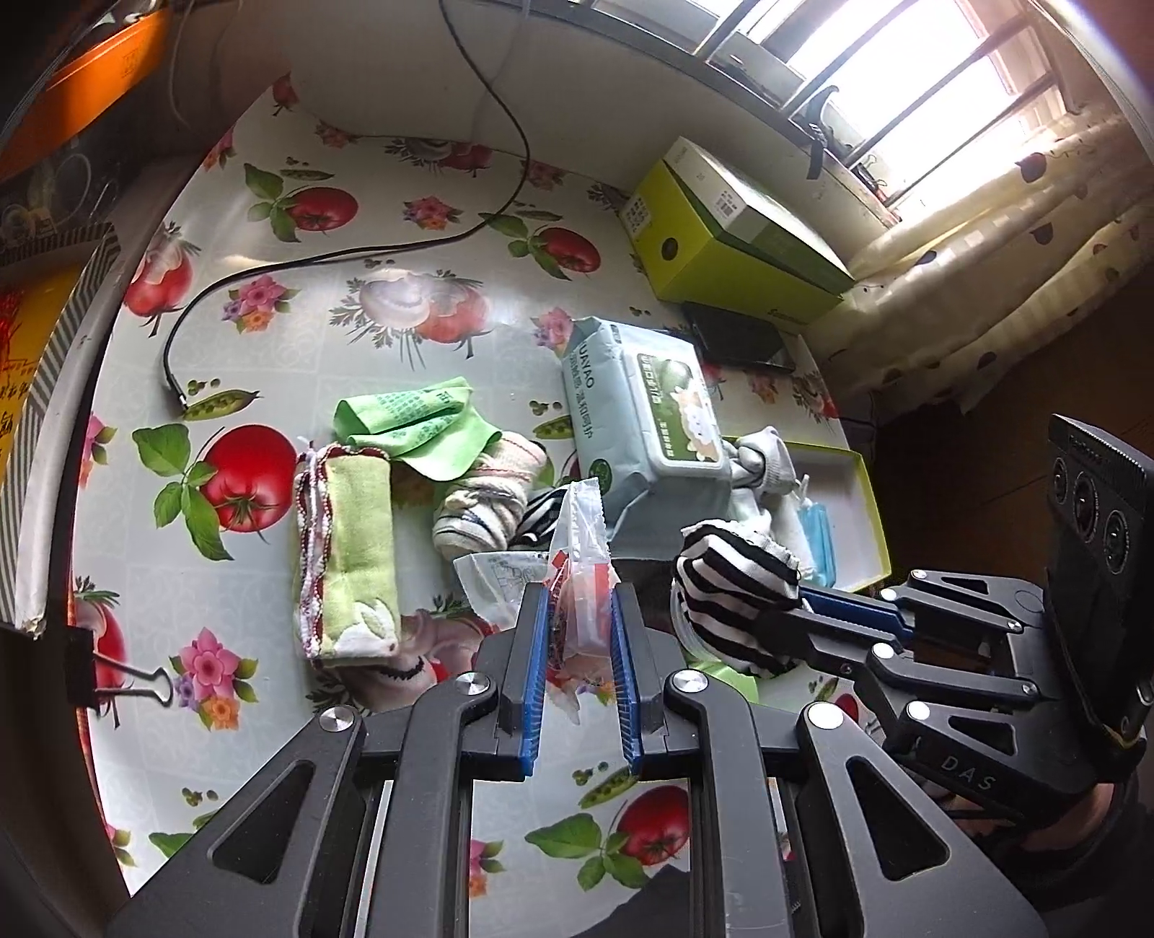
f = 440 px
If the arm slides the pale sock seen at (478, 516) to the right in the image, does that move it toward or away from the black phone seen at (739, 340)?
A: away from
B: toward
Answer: B
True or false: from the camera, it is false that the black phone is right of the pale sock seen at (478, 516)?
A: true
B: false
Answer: B
